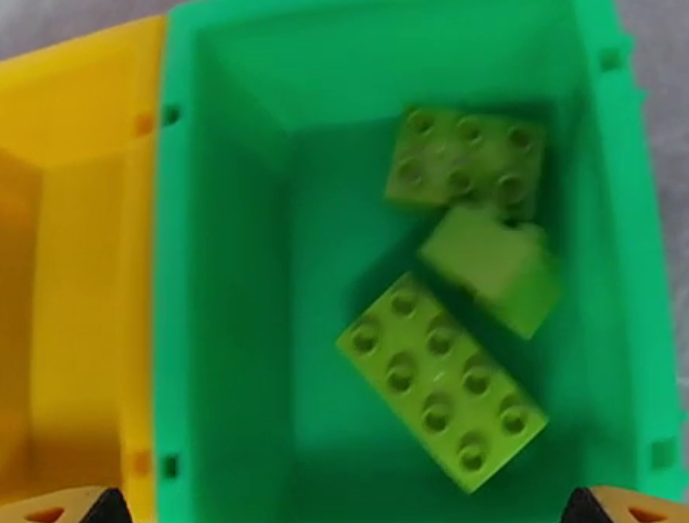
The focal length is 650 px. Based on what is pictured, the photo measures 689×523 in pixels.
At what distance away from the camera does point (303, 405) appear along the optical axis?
21.9cm

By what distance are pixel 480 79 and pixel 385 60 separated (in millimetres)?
31

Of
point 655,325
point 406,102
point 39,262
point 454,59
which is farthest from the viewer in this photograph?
point 39,262

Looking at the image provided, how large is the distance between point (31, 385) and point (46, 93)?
0.126m

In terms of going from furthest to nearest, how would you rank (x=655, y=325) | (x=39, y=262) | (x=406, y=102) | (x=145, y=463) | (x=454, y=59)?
(x=39, y=262), (x=406, y=102), (x=454, y=59), (x=145, y=463), (x=655, y=325)

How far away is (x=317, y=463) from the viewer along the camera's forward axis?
8.44 inches

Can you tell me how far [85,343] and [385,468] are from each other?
128 millimetres

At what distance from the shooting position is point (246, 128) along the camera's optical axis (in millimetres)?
198

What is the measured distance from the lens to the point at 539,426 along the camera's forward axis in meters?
0.180

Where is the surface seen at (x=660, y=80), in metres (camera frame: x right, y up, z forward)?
(0.114, 0.063, 0.206)

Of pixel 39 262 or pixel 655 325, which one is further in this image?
pixel 39 262

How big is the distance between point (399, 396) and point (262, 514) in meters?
0.054

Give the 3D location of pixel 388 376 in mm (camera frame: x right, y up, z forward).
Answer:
(13, -34, 190)

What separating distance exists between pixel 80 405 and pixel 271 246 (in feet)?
0.358

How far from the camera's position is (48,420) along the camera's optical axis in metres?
0.245

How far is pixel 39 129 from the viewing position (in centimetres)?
22.3

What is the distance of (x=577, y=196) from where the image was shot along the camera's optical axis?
0.189m

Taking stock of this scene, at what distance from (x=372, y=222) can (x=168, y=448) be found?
0.359 feet

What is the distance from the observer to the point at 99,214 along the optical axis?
0.255m

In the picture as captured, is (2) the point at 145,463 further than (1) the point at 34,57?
No

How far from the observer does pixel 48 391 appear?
247 mm

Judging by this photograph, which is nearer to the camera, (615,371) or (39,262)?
(615,371)

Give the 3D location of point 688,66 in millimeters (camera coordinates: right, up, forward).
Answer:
(126, 68, 204)
